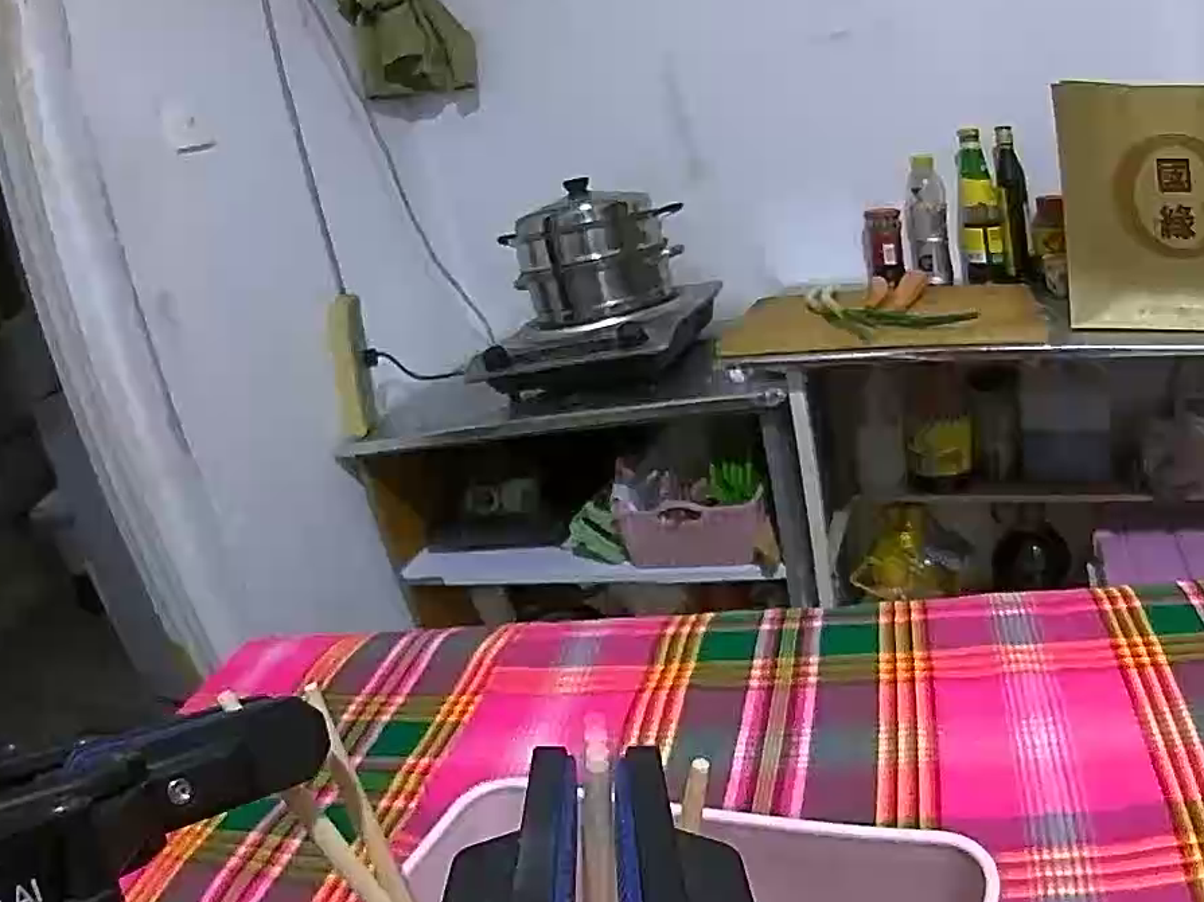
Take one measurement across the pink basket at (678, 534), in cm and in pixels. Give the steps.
True size ≈ 21.0 cm
Opposite edges: (620, 535), (761, 527)
Size in pixels = √((761 − 620)² + (535 − 527)²) = 141 px
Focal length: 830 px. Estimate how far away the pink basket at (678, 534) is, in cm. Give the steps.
Distance = focal length × true size ÷ size in pixels = 830 × 21.0 ÷ 141 = 123.6 cm
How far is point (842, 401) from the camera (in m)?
1.262
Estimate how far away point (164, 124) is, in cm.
96.5
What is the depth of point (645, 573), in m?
1.243
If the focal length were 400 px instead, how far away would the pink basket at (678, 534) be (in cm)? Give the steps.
Distance = focal length × true size ÷ size in pixels = 400 × 21.0 ÷ 141 = 59.6 cm
